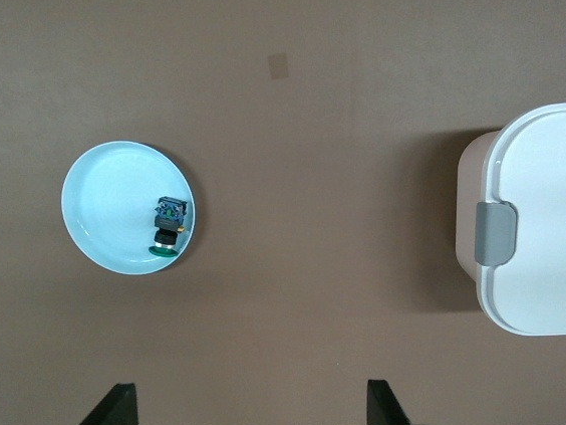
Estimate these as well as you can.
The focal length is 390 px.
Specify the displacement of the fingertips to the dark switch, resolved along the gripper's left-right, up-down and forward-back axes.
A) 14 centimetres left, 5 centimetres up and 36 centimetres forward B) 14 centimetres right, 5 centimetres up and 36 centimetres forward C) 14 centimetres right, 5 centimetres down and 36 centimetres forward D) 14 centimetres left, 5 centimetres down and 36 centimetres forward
A
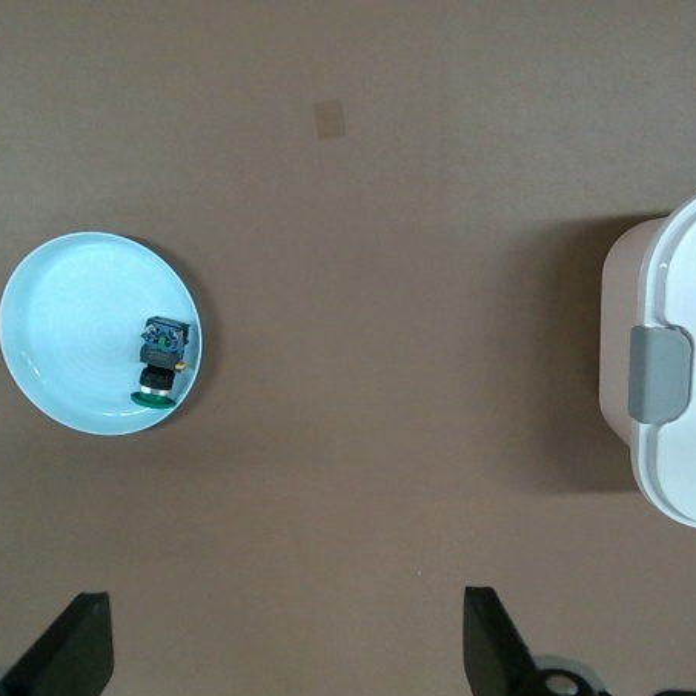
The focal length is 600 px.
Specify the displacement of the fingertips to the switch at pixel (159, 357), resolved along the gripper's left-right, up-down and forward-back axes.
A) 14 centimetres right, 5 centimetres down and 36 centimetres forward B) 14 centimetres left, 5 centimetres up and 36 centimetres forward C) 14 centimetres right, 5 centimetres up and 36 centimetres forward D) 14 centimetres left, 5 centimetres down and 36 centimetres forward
B
